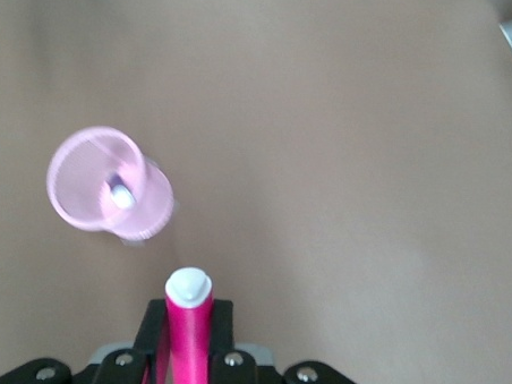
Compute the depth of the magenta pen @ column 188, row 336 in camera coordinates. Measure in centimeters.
14.5
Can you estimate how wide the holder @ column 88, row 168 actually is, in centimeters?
8.2
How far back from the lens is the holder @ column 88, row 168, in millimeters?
404
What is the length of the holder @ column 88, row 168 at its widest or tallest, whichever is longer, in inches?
5.0
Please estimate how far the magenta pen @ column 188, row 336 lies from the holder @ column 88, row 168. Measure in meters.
0.288
